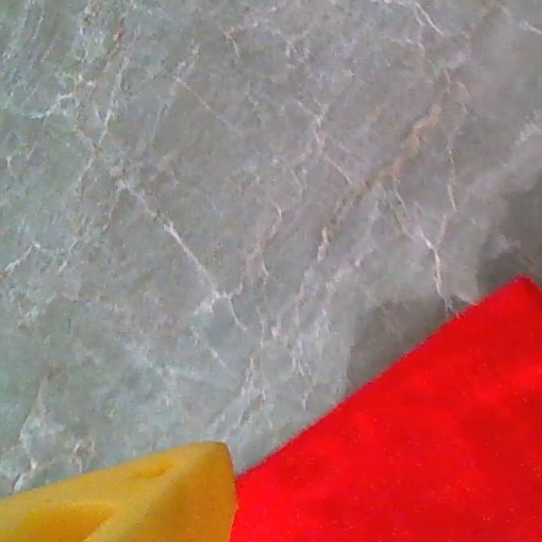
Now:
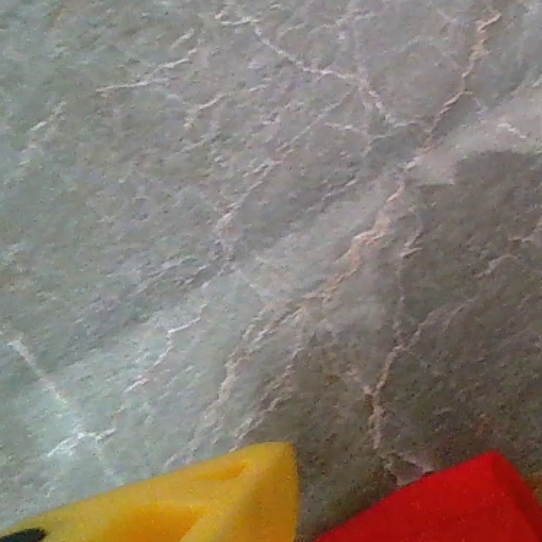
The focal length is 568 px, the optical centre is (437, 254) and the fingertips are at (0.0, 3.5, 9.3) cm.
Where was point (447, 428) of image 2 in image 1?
[494, 272]
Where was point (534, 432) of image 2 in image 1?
out of view
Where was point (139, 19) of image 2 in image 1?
out of view
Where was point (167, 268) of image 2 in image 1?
[276, 162]
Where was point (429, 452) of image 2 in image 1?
[481, 291]
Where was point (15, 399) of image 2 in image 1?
[170, 270]
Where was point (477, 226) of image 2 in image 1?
[509, 107]
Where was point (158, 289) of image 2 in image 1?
[270, 178]
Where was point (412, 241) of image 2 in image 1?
[459, 124]
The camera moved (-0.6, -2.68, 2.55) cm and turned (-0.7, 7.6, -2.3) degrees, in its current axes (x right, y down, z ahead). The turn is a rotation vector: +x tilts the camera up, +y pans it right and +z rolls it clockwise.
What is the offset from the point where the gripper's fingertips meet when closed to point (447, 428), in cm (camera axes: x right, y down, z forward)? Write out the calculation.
Same point in image 1: (494, 272)
Lens distortion: small
With the camera's turn undone = (494, 272) rotated by (0.7, -7.6, 2.3) degrees = (418, 266)
Parallax in y = 266 − 428 = -162 px
Pixels from centre = 266 − 254 = 12 px
Depth = (focal length × move down − pixels from centre × move ahead) / parallax = (568 × (-2.68) − 12 × 2.55) / (-162) = (-1522.24 − 30.6) / (-162) = -1552.84 / (-162) = 9.6 cm
Right of the camera = (x − centre x) × depth / focal length = (447 − 437) × 9.6 / 568 = 0.2 cm
Down from the camera = (y − centre y) × depth / focal length = (428 − 254) × 9.6 / 568 = 2.9 cm
Offset = (right, down, depth) − fingertips = (0.2, 2.9, 9.6) − (0.0, 3.5, 9.3) = (0.2, -0.6, 0.3) cm
Would the fingertips close on that exact spot? yes
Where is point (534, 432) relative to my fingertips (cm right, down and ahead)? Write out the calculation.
Same point in image 1: out of view, so can't triangulate
Depth ≈ 9.3 cm
Right of the camera = (x − centre x) × depth / focal length = (534 − 437) × 9.3 / 568 = 1.6 cm
Down from the camera = (y − centre y) × depth / focal length = (432 − 254) × 9.3 / 568 = 2.9 cm
Offset = (right, down, depth) − fingertips = (1.6, 2.9, 9.3) − (0.0, 3.5, 9.3) = (1.6, -0.6, 0.0) cm
Would the fingertips close on that exact spot? yes
